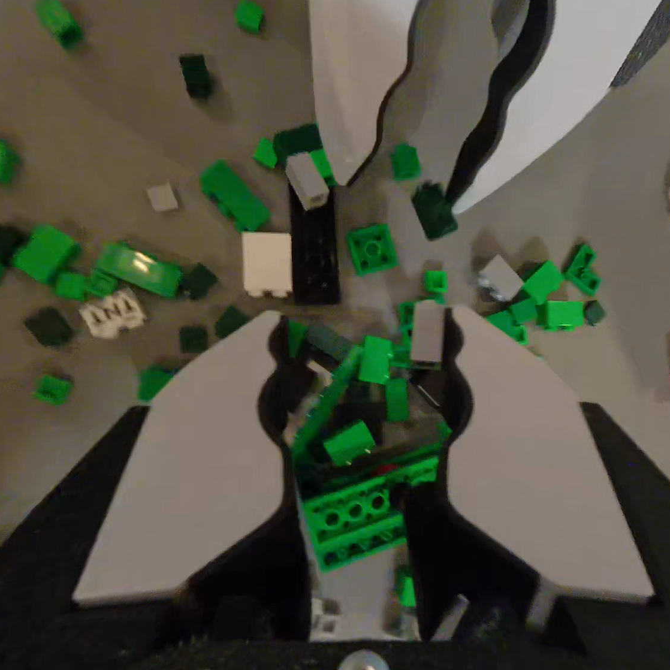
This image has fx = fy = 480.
Of the grey brick @ (426, 329) and the dark green brick @ (432, 210), the one nearer the lens is the grey brick.
Of point (524, 336) and point (347, 142), the one nearer the lens is point (347, 142).
Of point (575, 435) and point (337, 280), the one nearer the lens is point (575, 435).
As far as I can tell, point (175, 66) is 7 in from the camera.
